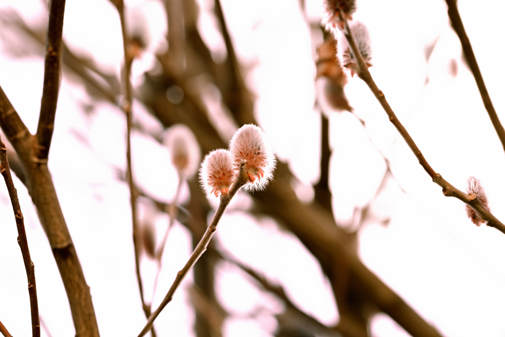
Q: I want to know how far the fuzzy pink catkin @ (253, 156) is from the slender stem @ (170, 224).
A: 0.071 m or so.
Q: Give me a length estimate for the fuzzy pink catkin @ (253, 156).
A: About 0.020 m.
Q: Which of the fuzzy pink catkin @ (253, 156) and the slender stem @ (170, 224) is at the greater distance from the camera?
A: The slender stem is further.
